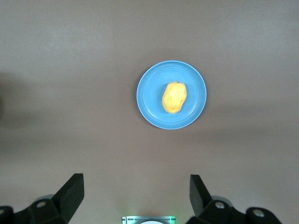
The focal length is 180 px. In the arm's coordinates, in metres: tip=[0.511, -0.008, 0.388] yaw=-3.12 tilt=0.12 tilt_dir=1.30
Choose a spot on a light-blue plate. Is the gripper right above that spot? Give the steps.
Light-blue plate: at (149, 97)
Where the gripper would land: (150, 103)
Gap right in the picture ~ -0.001 m
Gap up in the picture ~ 0.016 m
Picture right, in the arm's axes = (cos(yaw), sin(yaw)) = (cos(-3.12), sin(-3.12)) = (-1.000, -0.022)
Picture up, in the arm's axes = (-sin(yaw), cos(yaw)) = (0.022, -1.000)
Move = gap right * picture right + gap up * picture up = -0.001 * (-1.000, -0.022) + 0.016 * (0.022, -1.000) = (0.001, -0.016) m
Target = tip + move = (0.511, -0.008) + (0.001, -0.016) = (0.512, -0.024) m
Distance to move = sqrt(0.001**2 + (-0.016)**2) = 0.016 m
Lined up (within 0.02 m)? 0.016 < 0.02, so yes
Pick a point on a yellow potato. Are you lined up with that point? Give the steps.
Yellow potato: at (174, 97)
Where the gripper would land: (150, 103)
Gap right in the picture ~ 0.067 m
Gap up in the picture ~ 0.023 m
Picture right, in the arm's axes = (cos(yaw), sin(yaw)) = (cos(-3.12), sin(-3.12)) = (-1.000, -0.022)
Picture up, in the arm's axes = (-sin(yaw), cos(yaw)) = (0.022, -1.000)
Move = gap right * picture right + gap up * picture up = 0.067 * (-1.000, -0.022) + 0.023 * (0.022, -1.000) = (-0.066, -0.024) m
Target = tip + move = (0.511, -0.008) + (-0.066, -0.024) = (0.445, -0.032) m
Distance to move = sqrt((-0.066)**2 + (-0.024)**2) = 0.070 m
Lined up (within 0.02 m)? 0.070 >= 0.02, so no
